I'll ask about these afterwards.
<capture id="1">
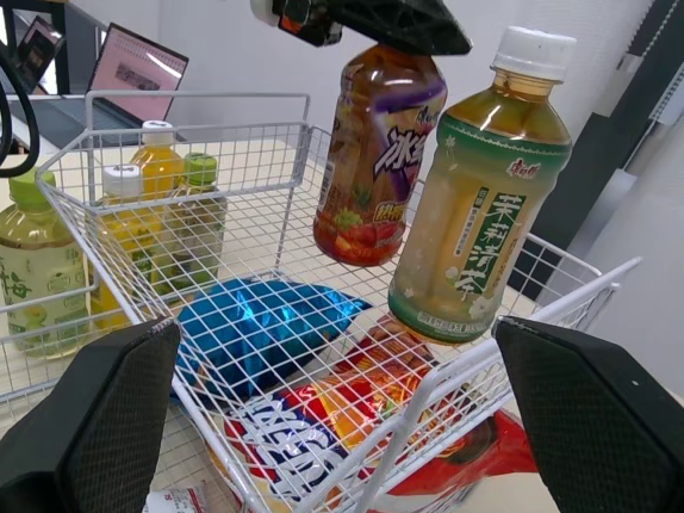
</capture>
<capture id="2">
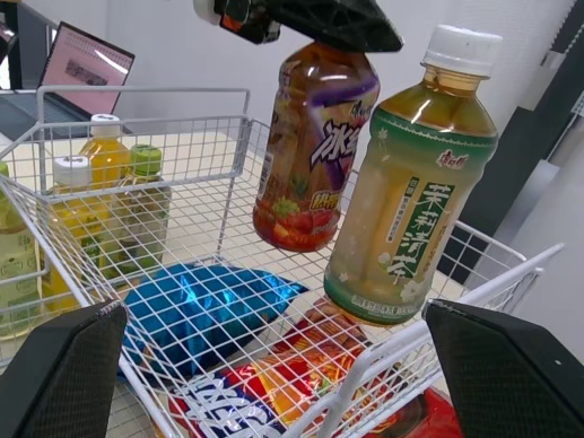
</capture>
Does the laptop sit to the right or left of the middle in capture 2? Left.
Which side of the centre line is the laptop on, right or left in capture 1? Left.
